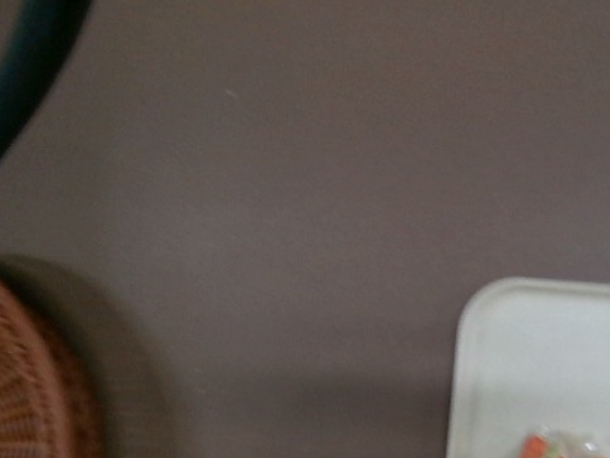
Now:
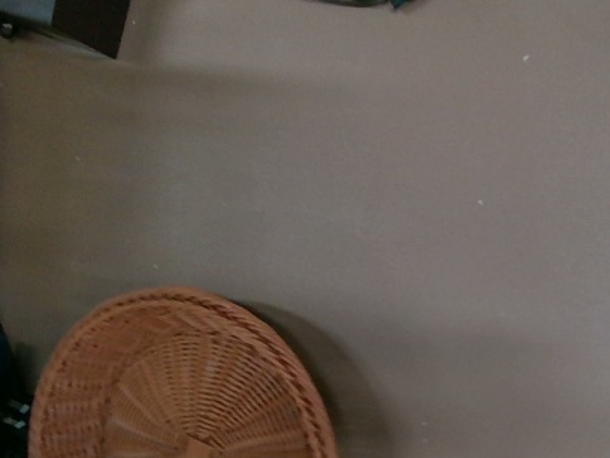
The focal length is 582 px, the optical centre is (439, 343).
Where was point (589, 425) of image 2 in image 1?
[384, 344]
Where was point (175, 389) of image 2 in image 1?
out of view
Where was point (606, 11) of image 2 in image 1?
out of view
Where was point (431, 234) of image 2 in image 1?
[183, 140]
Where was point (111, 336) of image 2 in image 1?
out of view
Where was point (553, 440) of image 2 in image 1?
[345, 369]
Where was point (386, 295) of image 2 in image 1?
[142, 221]
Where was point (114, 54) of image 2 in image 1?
out of view
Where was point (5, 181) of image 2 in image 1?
out of view
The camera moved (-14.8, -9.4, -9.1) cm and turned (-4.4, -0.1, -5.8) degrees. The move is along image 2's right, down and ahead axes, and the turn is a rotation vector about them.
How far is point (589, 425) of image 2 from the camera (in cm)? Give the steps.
Match in image 1: (384, 344)
Lens distortion: small
With the camera's turn undone = (384, 344) rotated by (4.4, 0.1, 5.8) degrees = (387, 294)
Parallax in x = 387 − 589 = -202 px
Pixels from centre = 387 − 439 = -52 px
Depth = (focal length × move right − pixels from centre × move ahead) ÷ parallax = (582 × (-14.8) − (-52) × (-9.1)) ÷ (-202) = (-8613.6 − 473.2) ÷ (-202) = -9086.8 ÷ (-202) = 45.0 cm
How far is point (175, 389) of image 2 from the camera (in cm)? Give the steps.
Match in image 1: out of view, so can't triangulate
Estimated depth ≈ 50.9 cm
